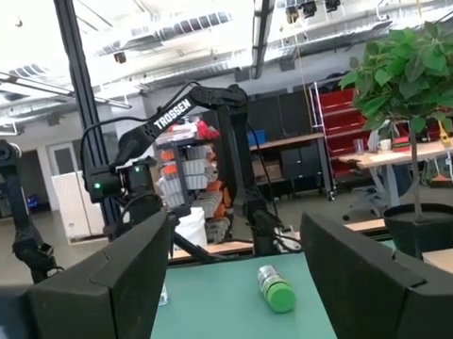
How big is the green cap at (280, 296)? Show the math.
Physical size ≈ 4.7 cm
Edge pixels: (274, 283), (287, 310)
Size in pixels = √((287 - 274)² + (310 - 283)²) = 30 px
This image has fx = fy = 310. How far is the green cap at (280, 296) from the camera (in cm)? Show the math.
Distance = focal length × physical size / size in pixels = 310 × 4.7 / 30 = 48.6 cm
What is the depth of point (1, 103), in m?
4.437
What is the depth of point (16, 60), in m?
3.718
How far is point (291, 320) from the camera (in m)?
0.477
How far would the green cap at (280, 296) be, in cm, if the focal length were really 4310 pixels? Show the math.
Distance = focal length × physical size / size in pixels = 4310 × 4.7 / 30 = 675.2 cm
